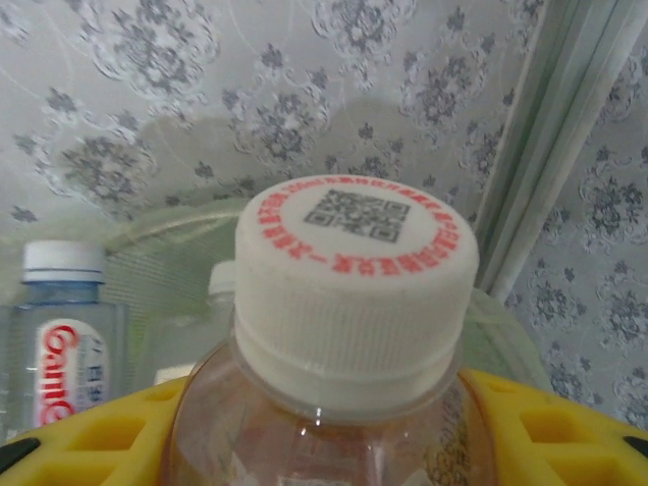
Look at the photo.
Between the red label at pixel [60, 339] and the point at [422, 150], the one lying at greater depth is the point at [422, 150].
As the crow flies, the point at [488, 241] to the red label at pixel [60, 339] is 37 centimetres.
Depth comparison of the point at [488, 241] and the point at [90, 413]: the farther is the point at [488, 241].
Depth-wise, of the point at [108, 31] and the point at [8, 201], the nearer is the point at [108, 31].
